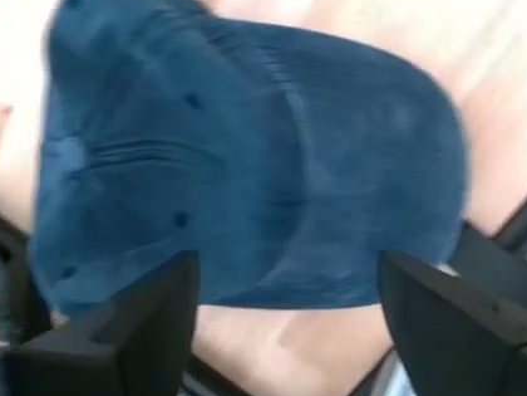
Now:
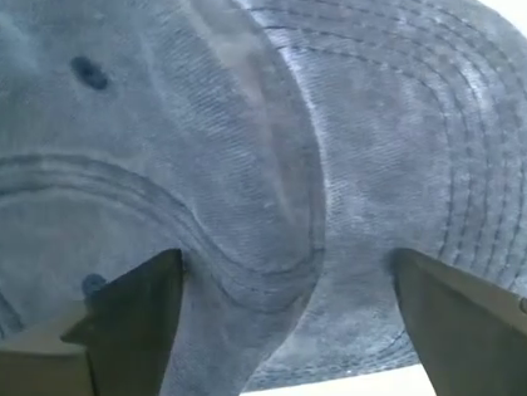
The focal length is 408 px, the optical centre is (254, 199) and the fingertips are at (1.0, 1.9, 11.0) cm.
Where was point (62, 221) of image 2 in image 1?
[168, 179]
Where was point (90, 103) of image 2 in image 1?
[192, 115]
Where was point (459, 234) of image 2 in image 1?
[386, 201]
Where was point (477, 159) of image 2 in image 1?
[398, 156]
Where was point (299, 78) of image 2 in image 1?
[297, 108]
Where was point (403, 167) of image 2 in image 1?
[353, 158]
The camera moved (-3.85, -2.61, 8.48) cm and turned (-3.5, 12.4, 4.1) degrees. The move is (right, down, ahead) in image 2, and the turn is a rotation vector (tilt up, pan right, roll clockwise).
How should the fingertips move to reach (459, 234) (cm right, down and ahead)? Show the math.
Same point in image 1: (386, 201)
Lens distortion: small
Without the rotation = (386, 201) rotated by (3.5, -12.4, -4.1) degrees = (293, 170)
Shift in x = 293 - 459 = -166 px
Pixels from centre = 293 - 254 = 39 px
Depth = (focal length · move right - pixels from centre · move ahead) / shift = (408 · (-3.85) - 39 · 8.48) / (-166) = (-1570.8 - 330.72) / (-166) = -1901.52 / (-166) = 11.5 cm
Right of the camera = (x - centre x) · depth / focal length = (459 - 254) · 11.5 / 408 = 5.8 cm
Down from the camera = (y - centre y) · depth / focal length = (234 - 199) · 11.5 / 408 = 1.0 cm
Offset = (right, down, depth) - fingertips = (5.8, 1.0, 11.5) - (1.0, 1.9, 11.0) = (4.8, -0.9, 0.5) cm
If I closed now, would that point be between the fingertips? maybe
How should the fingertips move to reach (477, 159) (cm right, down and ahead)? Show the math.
Same point in image 1: (398, 156)
Lens distortion: small
Without the rotation = (398, 156) rotated by (3.5, -12.4, -4.1) degrees = (301, 127)
Shift in x = 301 - 477 = -176 px
Pixels from centre = 301 - 254 = 47 px
Depth = (focal length · move right - pixels from centre · move ahead) / shift = (408 · (-3.85) - 47 · 8.48) / (-176) = (-1570.8 - 398.56) / (-176) = -1969.36 / (-176) = 11.2 cm
Right of the camera = (x - centre x) · depth / focal length = (477 - 254) · 11.2 / 408 = 6.1 cm
Down from the camera = (y - centre y) · depth / focal length = (159 - 199) · 11.2 / 408 = -1.1 cm
Offset = (right, down, depth) - fingertips = (6.1, -1.1, 11.2) - (1.0, 1.9, 11.0) = (5.1, -3.0, 0.2) cm
If I closed now, would that point be between the fingertips? no
